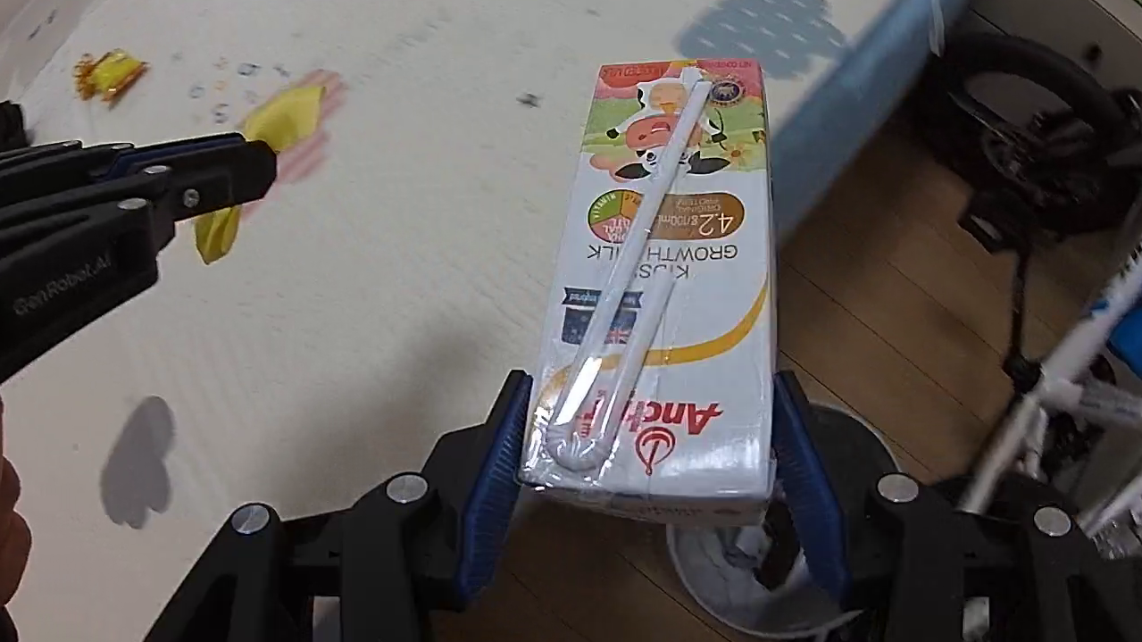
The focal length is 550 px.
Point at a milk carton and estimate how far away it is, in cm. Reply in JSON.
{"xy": [688, 455], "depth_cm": 9.5}
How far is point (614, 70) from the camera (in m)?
0.153
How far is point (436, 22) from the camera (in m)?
0.382
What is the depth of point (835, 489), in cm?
7.7
